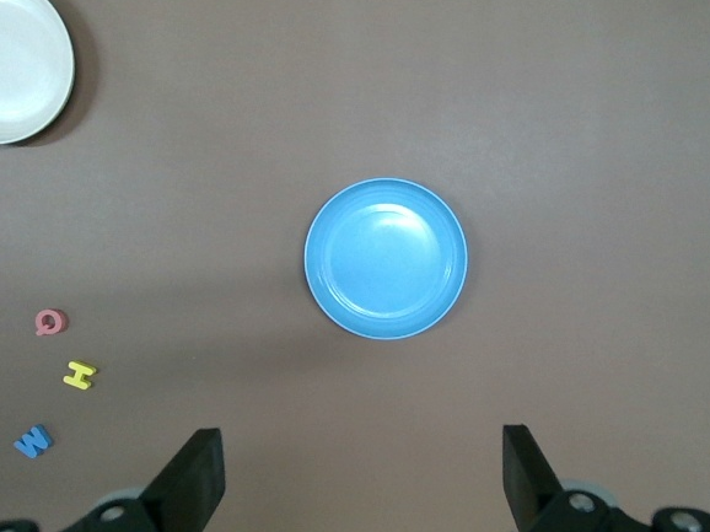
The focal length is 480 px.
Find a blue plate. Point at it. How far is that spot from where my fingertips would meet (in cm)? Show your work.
Where the fingertips would meet: at (364, 433), depth ~ 16.4 cm
Blue plate: at (385, 259), depth ~ 59.7 cm
Forward = object depth - fingertip depth = 59.7 - 16.4 = 43.3 cm
Right of the fingertips ~ -0.3 cm
Down from the fingertips ~ -6.0 cm
Distance = sqrt(forward**2 + right**2 + down**2) = sqrt(43.3**2 + (-0.3)**2 + (-6.0)**2) = 43.7 cm
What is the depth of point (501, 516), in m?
0.641
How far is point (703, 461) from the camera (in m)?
0.635
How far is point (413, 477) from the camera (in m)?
0.633
